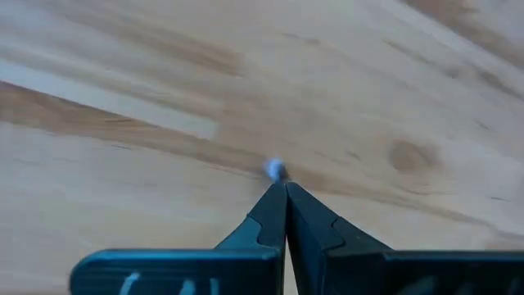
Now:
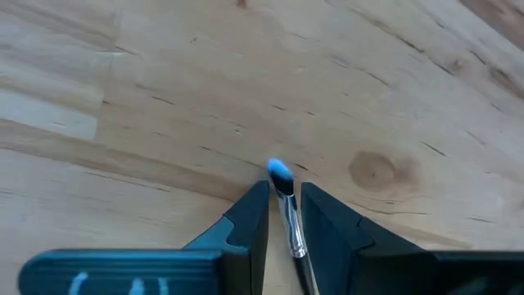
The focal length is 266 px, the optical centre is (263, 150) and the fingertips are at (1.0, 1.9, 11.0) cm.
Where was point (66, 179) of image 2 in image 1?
[187, 171]
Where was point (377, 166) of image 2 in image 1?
[409, 153]
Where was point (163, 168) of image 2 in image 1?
[257, 160]
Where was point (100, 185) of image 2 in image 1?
[210, 175]
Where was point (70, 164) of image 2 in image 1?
[193, 159]
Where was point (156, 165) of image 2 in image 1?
[253, 158]
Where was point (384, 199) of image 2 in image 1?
[418, 182]
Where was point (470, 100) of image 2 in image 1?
[469, 95]
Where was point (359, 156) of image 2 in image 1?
[395, 145]
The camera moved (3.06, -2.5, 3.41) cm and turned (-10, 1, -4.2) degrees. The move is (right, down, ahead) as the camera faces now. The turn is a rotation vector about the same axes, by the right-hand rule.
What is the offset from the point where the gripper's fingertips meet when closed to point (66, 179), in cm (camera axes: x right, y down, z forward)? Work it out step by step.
Match in image 1: (187, 171)
Lens distortion: small
Without the rotation = (187, 171) rotated by (10, -1, 4.2) degrees = (182, 119)
Disparity in x = 182 − 66 = 116 px
Pixels from centre = 182 − 263 = -81 px
Depth = (focal length × move right − pixels from centre × move ahead) / disparity = (266 × 3.06 − (-81) × 3.41) / 116 = (813.96 − (-276.21)) / 116 = 1090.17 / 116 = 9.4 cm
Right of the camera ≈ -7.1 cm
Down from the camera ≈ 1.1 cm
Offset = (right, down, depth) − fingertips = (-7.1, 1.1, 9.4) − (1.0, 1.9, 11.0) = (-8.1, -0.8, -1.6) cm
Is that point where the fingertips would close? no
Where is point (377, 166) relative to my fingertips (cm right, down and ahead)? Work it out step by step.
Match in image 1: (409, 153)
Lens distortion: small
Without the rotation = (409, 153) rotated by (10, -1, 4.2) degrees = (405, 117)
Disparity in y = 117 − 166 = -49 px
Pixels from centre = 117 − 150 = -33 px
Depth = (focal length × move down − pixels from centre × move ahead) / disparity = (266 × (-2.5) − (-33) × 3.41) / (-49) = (-665 − (-112.53)) / (-49) = -552.47 / (-49) = 11.3 cm
Right of the camera = (x − centre x) × depth / focal length = (377 − 263) × 11.3 / 266 = 4.8 cm
Down from the camera = (y − centre y) × depth / focal length = (166 − 150) × 11.3 / 266 = 0.7 cm
Offset = (right, down, depth) − fingertips = (4.8, 0.7, 11.3) − (1.0, 1.9, 11.0) = (3.8, -1.2, 0.3) cm
Is that point where the fingertips would close? maybe
